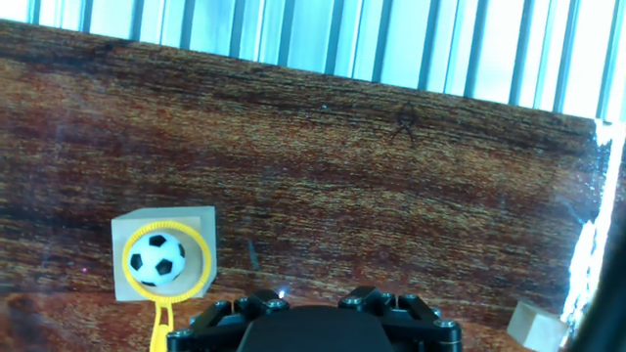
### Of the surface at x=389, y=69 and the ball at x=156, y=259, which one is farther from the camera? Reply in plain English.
Of the ball at x=156, y=259 and the surface at x=389, y=69, the one sitting further away is the surface at x=389, y=69.

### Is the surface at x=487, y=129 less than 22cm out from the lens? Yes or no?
No.

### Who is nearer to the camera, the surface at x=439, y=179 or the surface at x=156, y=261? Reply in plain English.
Of the surface at x=439, y=179 and the surface at x=156, y=261, the camera is closer to the surface at x=156, y=261.

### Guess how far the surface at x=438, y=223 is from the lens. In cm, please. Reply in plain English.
The distance between the lens and the surface at x=438, y=223 is 38.2cm.

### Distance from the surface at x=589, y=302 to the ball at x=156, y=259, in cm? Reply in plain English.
The distance of the ball at x=156, y=259 from the surface at x=589, y=302 is about 36.8cm.

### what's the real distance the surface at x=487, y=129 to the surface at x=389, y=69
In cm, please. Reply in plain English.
The distance of the surface at x=487, y=129 from the surface at x=389, y=69 is about 9.8cm.

